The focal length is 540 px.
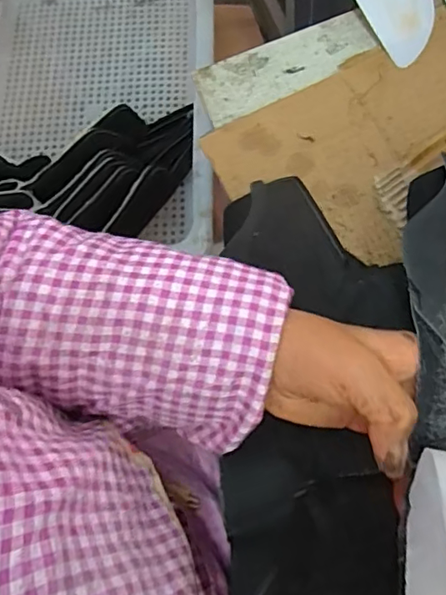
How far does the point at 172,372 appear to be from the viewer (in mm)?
294

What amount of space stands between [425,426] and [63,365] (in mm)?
185

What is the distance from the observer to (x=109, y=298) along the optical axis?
11.68 inches

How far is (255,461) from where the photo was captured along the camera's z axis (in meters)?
0.365

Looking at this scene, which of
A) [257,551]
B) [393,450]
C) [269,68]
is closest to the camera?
[393,450]

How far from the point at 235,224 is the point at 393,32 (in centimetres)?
21.1

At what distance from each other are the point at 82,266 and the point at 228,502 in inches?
6.76

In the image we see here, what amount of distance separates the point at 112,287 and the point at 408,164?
231mm

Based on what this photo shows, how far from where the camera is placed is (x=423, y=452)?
27.5 centimetres

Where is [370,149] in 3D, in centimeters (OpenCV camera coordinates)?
(11.6, -11.7, 39.8)

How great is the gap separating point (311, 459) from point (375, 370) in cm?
11.8

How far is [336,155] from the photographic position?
1.318 feet

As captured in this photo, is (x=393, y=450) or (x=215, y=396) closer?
(x=393, y=450)

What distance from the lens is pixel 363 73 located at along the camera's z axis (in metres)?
0.410

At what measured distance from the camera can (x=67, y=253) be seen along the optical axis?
1.021 feet

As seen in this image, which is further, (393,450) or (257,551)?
(257,551)

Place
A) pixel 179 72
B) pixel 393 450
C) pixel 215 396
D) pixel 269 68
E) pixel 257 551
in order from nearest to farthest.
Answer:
pixel 393 450, pixel 215 396, pixel 257 551, pixel 269 68, pixel 179 72

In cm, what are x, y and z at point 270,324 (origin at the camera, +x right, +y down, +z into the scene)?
(2.6, 1.1, 28.7)

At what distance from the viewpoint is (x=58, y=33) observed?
2.782ft

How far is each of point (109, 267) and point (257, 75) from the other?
22.8 cm

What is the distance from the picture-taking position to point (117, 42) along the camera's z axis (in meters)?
0.842

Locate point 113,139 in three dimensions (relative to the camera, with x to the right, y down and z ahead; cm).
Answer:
(-11.9, -18.0, 60.8)
